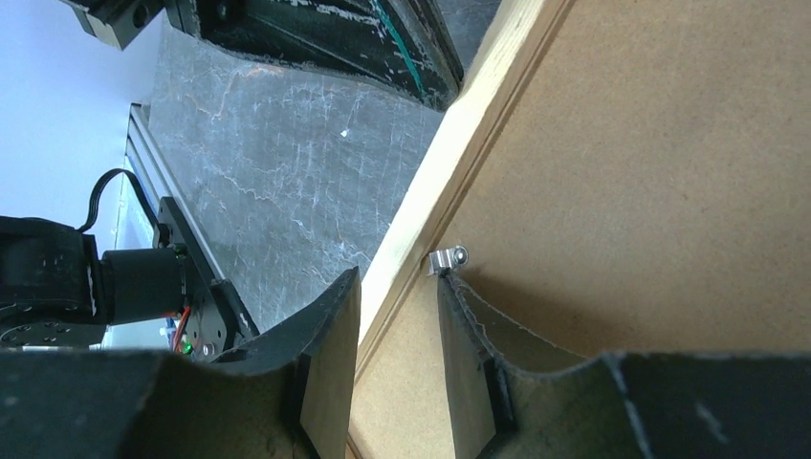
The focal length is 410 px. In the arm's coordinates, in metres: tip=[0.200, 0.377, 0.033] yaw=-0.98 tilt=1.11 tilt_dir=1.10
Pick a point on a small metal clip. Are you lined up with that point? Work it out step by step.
Small metal clip: at (446, 258)
Going straight down, the gripper lands at: (427, 274)
Offset right in the image ~ 0.010 m
Offset up in the image ~ 0.006 m
Image right, in the arm's axes = (cos(yaw), sin(yaw)) = (cos(-0.98), sin(-0.98)) = (0.557, -0.830)
Image up, in the arm's axes = (-sin(yaw), cos(yaw)) = (0.830, 0.557)
Move = offset right * image right + offset up * image up = 0.010 * (0.557, -0.830) + 0.006 * (0.830, 0.557) = (0.011, -0.005) m
Target = tip + move = (0.200, 0.377) + (0.011, -0.005) = (0.211, 0.372) m
Length of the move = sqrt(0.011**2 + (-0.005)**2) = 0.012 m
Lined up (within 0.02 m)? 0.012 < 0.02, so yes
